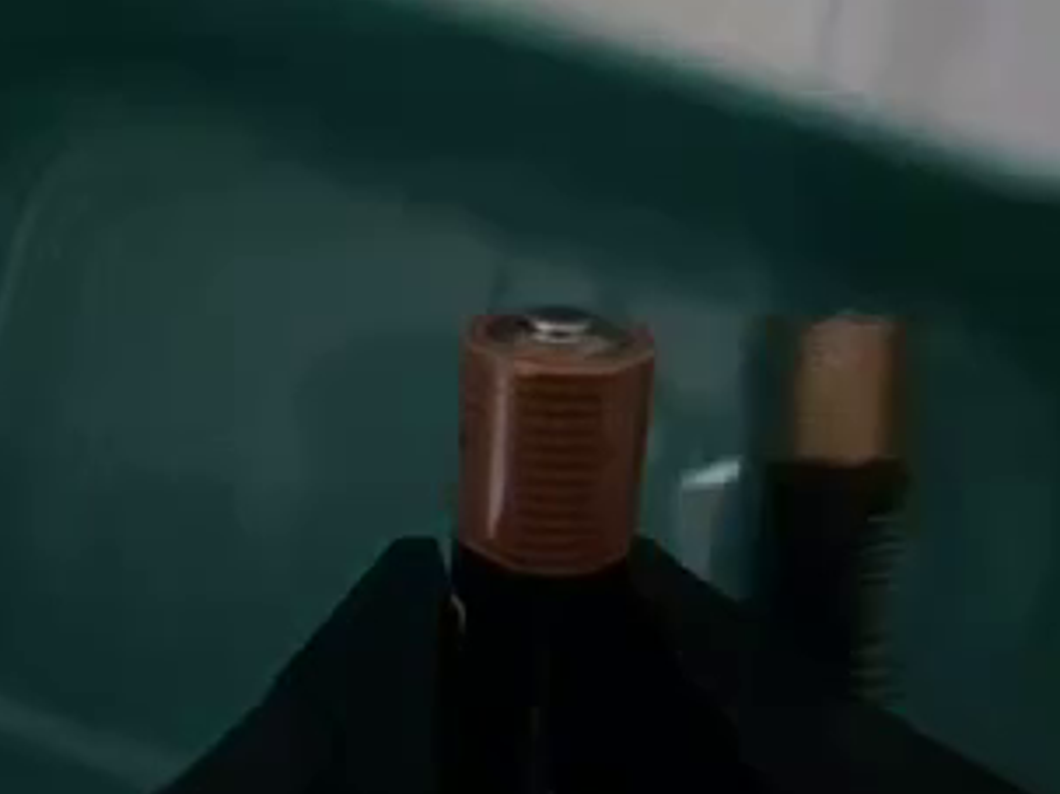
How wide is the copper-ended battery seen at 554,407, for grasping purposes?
Just about 0.014m.
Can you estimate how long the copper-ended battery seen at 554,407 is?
I make the copper-ended battery seen at 554,407 about 0.021m.
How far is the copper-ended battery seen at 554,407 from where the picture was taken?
About 0.086m.
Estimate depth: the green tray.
I'd estimate 0.141m.
